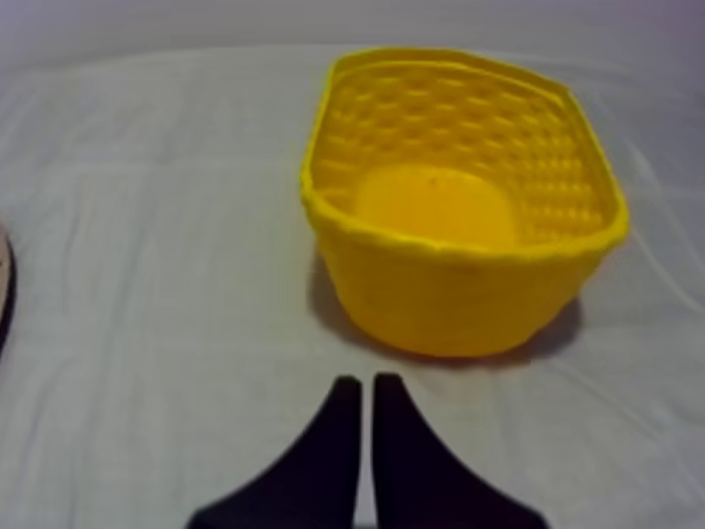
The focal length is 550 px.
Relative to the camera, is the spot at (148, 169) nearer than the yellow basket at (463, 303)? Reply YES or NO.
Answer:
NO.
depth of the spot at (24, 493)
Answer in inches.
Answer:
It's roughly 9.3 inches from the lens.
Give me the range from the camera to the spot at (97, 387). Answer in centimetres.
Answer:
Estimated at 28.9 centimetres.
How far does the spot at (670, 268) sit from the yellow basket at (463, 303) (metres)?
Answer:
The distance is about 0.243 metres.
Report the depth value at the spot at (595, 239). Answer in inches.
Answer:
The spot at (595, 239) sits about 9.8 inches away.
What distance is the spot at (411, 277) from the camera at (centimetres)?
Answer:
It's 26.4 centimetres away.
